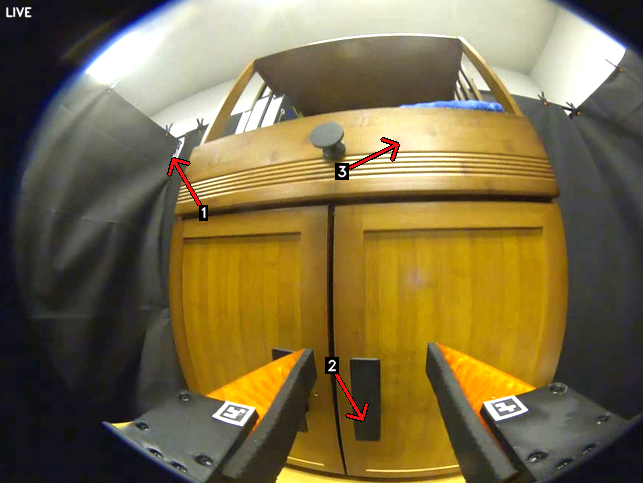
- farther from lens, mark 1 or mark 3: mark 1
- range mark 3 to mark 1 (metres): 1.315
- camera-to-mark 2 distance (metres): 0.204
